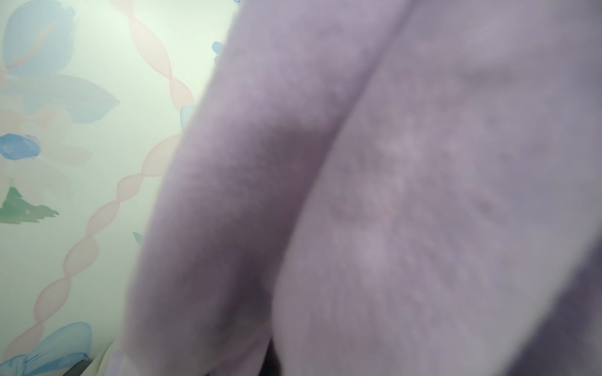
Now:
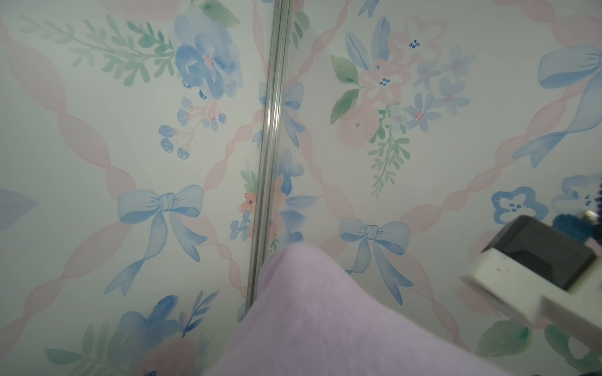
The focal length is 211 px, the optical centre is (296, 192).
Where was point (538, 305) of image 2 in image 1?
moved
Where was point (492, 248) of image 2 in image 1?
moved
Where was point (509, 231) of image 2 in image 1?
moved
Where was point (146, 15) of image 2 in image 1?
out of view
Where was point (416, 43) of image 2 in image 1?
out of view
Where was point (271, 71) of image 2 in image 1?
out of view
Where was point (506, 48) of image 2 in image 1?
out of view
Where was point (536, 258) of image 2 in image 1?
moved
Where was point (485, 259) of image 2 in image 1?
moved
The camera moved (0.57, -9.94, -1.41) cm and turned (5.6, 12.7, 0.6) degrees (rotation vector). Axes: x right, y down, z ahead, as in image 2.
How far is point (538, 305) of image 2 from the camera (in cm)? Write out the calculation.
Same point in image 1: it moved, so can't triangulate
Depth by eye ~ 10.1 cm
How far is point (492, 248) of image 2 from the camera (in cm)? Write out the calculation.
Same point in image 1: it moved, so can't triangulate
Depth by eye ~ 11.7 cm
